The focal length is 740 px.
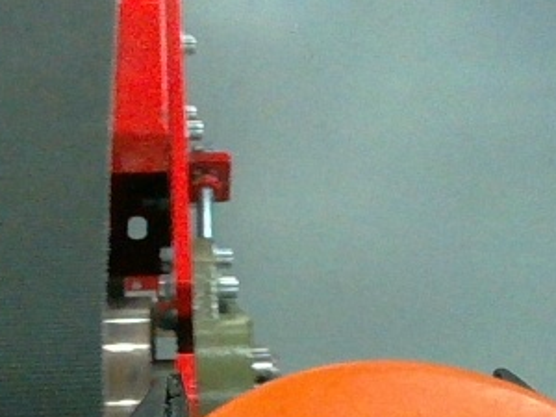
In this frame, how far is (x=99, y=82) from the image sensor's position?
1.413 ft

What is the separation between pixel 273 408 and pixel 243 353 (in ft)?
0.66

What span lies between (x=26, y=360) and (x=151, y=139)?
0.413 feet

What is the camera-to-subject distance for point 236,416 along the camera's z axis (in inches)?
2.96

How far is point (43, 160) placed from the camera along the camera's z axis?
1.248 ft

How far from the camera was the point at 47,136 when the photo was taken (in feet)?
1.29

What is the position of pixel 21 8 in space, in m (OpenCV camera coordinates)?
(-0.165, -0.127, 0.481)

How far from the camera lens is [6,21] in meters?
0.47

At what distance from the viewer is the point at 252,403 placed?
0.07 meters

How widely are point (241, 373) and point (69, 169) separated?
6.45 inches

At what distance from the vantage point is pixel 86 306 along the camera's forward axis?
29.3 cm

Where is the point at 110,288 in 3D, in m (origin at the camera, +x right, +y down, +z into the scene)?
(-0.070, 0.033, 0.302)

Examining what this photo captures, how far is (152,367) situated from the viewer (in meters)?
0.28

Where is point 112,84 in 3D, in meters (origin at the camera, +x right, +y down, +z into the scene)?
(-0.094, -0.070, 0.424)

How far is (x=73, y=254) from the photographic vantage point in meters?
0.32
